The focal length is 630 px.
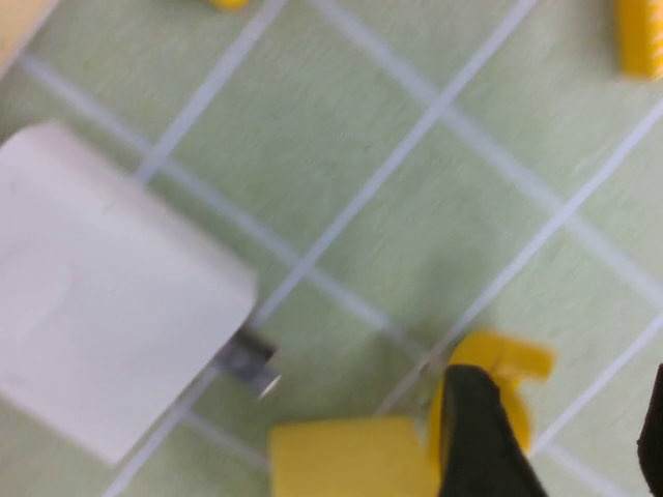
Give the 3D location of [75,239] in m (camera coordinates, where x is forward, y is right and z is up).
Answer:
(0.104, -0.043, 0.002)

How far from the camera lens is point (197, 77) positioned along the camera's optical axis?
0.125 m

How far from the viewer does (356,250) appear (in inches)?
5.44

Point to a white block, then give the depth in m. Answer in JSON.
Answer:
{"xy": [103, 320], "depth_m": 0.108}

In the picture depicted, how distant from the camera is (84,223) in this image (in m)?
0.104

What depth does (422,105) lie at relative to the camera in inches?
5.15

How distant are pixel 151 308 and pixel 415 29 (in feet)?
0.244

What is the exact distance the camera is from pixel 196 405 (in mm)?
145

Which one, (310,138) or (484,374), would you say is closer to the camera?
(484,374)

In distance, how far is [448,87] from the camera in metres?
0.130

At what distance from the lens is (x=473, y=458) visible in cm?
8.3

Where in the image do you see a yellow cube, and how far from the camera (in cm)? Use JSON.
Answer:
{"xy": [347, 456], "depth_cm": 13.6}

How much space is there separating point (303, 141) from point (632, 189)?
0.074 metres

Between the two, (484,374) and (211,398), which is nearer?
(484,374)

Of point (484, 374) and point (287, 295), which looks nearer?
point (484, 374)

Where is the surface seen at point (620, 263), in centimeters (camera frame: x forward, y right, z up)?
(14.6, 6.6, -0.2)

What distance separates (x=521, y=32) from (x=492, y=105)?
0.015 m

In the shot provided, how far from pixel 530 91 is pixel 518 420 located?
68 mm

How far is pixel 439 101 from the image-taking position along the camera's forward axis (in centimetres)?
13.1
